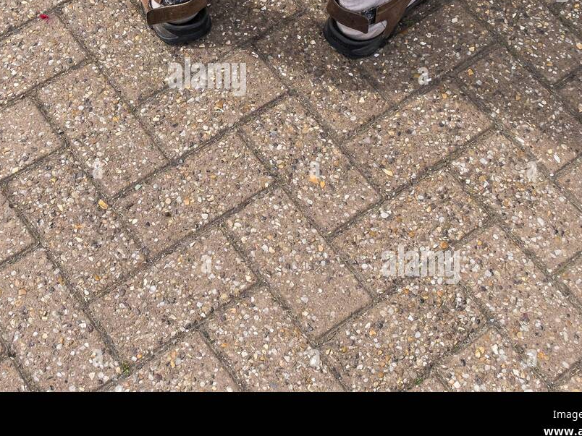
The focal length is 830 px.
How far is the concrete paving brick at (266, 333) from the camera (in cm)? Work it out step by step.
Edge pixels: (260, 289), (333, 391)
True span ≈ 35.5 cm
Span in pixels = √((333 − 260)² + (391 − 289)²) = 125 px
Depth = focal length × true span / span in pixels = 830 × 35.5 / 125 = 235.7 cm
